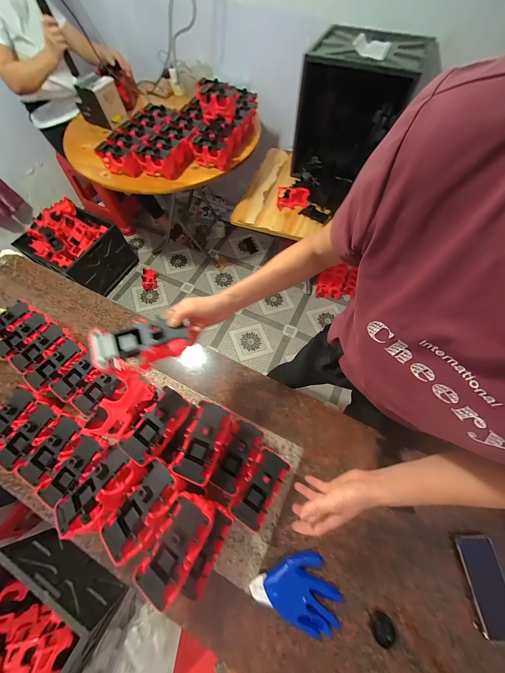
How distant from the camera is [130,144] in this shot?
0.88 metres

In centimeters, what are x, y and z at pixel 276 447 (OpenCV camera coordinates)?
(6.5, 30.8, 59.4)

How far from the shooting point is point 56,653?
66.6 centimetres

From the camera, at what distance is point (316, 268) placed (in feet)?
1.39

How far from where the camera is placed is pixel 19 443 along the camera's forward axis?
537 mm

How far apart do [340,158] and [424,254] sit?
126.6 cm

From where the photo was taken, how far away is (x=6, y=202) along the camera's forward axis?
4.237ft

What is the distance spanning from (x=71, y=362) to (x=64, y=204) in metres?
1.29

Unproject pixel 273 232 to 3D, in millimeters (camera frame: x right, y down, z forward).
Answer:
(101, -507, 1048)

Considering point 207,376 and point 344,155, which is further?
point 344,155

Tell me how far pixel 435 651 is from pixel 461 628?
76 mm

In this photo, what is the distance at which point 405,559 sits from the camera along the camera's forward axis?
50.3 cm

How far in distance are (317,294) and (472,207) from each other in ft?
4.60

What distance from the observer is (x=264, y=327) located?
1.42m

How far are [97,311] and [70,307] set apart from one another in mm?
103

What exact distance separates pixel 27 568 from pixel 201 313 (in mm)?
1145

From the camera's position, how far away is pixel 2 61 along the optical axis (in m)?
0.91

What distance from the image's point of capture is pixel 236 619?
18.50 inches

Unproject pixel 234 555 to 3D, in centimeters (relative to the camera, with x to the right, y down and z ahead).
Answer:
(-4.2, 52.4, 51.2)

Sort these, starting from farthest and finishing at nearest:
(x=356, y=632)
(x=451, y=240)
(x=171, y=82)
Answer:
(x=171, y=82), (x=356, y=632), (x=451, y=240)

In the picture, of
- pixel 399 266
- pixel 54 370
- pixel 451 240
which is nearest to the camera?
pixel 451 240

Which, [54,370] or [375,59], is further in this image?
[375,59]

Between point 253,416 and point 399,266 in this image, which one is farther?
point 253,416
